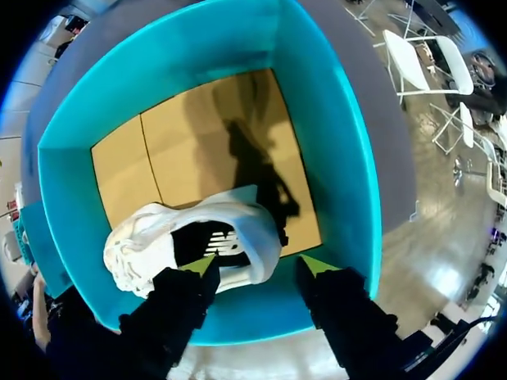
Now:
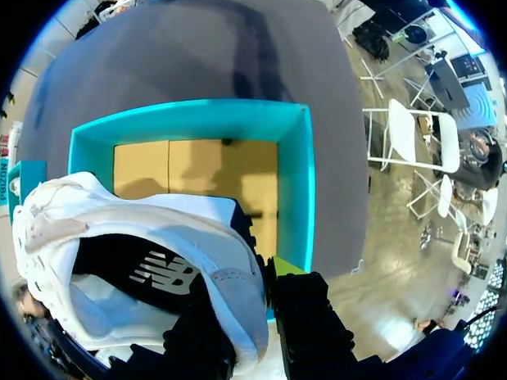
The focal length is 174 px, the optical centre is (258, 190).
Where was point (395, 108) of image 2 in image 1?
[391, 38]
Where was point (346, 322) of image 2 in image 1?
[398, 278]
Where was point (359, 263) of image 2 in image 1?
[415, 206]
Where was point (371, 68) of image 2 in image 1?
[352, 10]
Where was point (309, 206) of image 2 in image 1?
[347, 98]
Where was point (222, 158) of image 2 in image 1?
[205, 106]
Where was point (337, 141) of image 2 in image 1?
[344, 55]
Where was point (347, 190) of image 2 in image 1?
[380, 111]
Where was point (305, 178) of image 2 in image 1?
[320, 61]
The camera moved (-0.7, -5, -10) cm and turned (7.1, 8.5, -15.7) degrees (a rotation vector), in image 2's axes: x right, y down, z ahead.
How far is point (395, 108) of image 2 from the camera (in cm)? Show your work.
Same point in image 1: (391, 38)
Lens distortion: too large to triangulate
Depth by eye ≈ 78.0 cm
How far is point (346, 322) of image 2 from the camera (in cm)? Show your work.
Same point in image 1: (398, 278)
Lens distortion: too large to triangulate
Depth by eye ≈ 138.6 cm
